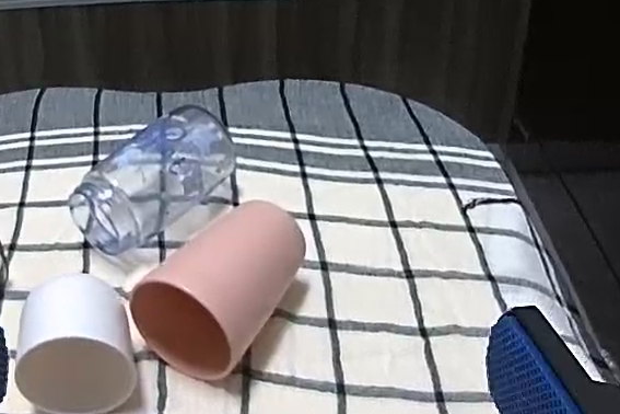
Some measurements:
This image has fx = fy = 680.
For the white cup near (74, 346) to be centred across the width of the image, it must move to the right.
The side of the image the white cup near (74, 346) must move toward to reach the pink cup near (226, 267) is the right.
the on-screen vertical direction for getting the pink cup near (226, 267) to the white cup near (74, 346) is down
